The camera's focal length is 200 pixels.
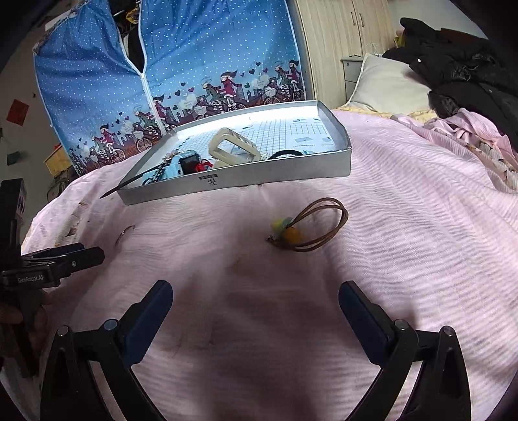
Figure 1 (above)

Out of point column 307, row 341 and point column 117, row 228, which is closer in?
point column 307, row 341
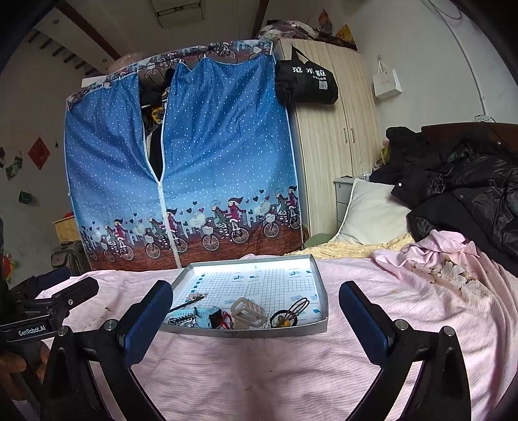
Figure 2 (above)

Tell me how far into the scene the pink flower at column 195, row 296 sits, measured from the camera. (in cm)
43.9 cm
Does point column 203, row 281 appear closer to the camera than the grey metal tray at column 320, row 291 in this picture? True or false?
false
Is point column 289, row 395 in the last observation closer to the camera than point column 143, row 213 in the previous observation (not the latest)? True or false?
true
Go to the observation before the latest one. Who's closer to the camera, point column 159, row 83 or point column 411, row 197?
point column 411, row 197
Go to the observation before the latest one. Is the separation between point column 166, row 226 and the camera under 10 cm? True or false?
false
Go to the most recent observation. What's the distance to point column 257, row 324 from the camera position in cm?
33.1 cm
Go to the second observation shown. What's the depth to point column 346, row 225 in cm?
77.2 cm
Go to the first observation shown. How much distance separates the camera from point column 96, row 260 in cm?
15.0 cm
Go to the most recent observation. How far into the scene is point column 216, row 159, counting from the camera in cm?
101.4 cm
